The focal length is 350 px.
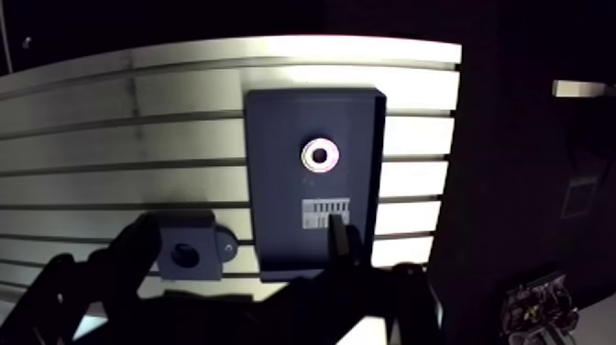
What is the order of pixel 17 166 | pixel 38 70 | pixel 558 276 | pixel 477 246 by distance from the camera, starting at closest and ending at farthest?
pixel 38 70 < pixel 17 166 < pixel 477 246 < pixel 558 276

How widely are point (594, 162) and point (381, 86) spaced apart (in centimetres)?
193.8

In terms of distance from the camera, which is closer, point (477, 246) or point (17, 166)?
point (17, 166)

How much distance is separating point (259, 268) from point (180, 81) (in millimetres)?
215

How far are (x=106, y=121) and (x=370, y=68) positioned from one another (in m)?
0.275

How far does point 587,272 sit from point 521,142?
1.386 meters

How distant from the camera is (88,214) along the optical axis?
0.369m

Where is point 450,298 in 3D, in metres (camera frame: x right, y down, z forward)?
(0.816, 0.650, 1.765)

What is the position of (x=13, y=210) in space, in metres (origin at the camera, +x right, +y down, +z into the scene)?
(-0.401, 0.039, 0.360)

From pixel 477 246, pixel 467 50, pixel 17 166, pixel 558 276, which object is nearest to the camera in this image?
pixel 17 166

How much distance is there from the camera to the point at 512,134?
4.485 feet

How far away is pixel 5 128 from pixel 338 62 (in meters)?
0.398

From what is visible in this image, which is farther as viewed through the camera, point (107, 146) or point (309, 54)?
point (107, 146)

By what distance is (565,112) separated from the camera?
1.332 m

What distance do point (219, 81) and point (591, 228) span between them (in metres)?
2.397

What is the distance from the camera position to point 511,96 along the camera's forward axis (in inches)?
50.76

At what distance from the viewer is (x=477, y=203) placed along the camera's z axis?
1.506m

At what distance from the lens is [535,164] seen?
4.741 ft

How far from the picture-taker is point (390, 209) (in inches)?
15.24

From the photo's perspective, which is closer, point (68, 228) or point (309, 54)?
point (309, 54)

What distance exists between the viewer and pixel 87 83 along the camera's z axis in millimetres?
303

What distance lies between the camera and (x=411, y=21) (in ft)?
3.761

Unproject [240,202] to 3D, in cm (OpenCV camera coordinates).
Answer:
(-6.9, 2.2, 37.9)
